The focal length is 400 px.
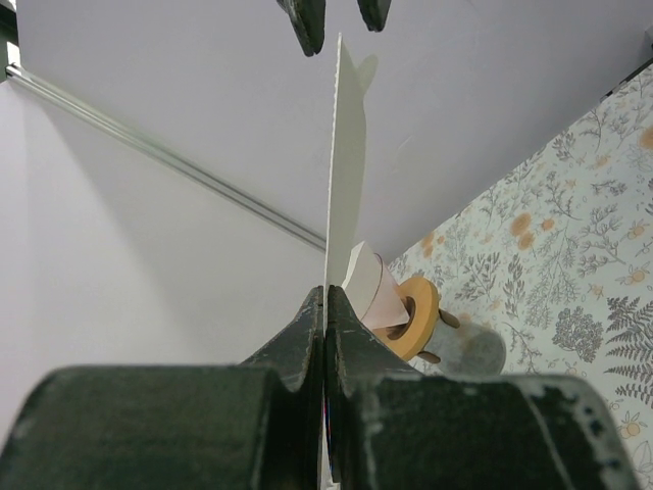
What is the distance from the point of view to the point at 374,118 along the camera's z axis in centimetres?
77.1

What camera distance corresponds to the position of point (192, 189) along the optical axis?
0.929 m

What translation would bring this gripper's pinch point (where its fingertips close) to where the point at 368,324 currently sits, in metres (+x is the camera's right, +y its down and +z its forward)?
(0.044, 0.072, 0.321)

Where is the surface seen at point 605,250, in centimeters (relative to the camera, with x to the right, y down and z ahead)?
(32.1, 0.5, 46.5)

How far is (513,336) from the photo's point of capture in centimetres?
52.4

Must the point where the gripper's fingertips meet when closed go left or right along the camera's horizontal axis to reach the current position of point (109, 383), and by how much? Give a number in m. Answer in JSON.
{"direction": "left", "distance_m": 0.017}

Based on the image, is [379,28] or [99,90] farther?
[99,90]

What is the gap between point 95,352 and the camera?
0.669m

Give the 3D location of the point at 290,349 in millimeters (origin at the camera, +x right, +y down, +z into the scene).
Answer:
(-9, 23, 88)

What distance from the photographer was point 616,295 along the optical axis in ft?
1.395

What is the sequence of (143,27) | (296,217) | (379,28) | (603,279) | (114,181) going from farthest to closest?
(296,217) → (114,181) → (143,27) → (603,279) → (379,28)

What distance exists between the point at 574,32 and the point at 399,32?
26.5cm

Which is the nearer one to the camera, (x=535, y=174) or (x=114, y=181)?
(x=535, y=174)

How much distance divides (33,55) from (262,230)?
598 millimetres

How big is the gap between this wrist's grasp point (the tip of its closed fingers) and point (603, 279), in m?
0.430

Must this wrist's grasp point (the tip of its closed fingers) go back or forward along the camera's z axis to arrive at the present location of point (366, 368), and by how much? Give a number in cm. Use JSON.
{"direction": "back", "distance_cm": 7.2}

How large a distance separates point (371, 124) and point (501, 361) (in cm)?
49.2

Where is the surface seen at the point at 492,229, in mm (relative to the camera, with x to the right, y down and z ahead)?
(273, -29, 682)

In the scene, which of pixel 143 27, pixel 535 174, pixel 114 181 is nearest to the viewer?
pixel 535 174

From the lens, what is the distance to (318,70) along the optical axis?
725 millimetres

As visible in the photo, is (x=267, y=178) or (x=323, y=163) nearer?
(x=323, y=163)

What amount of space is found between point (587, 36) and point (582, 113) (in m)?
0.129

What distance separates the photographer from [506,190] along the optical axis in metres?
0.701

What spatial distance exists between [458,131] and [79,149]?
2.542 ft

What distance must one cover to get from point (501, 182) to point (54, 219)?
83.1 cm

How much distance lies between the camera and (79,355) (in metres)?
0.655

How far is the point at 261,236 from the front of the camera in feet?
3.179
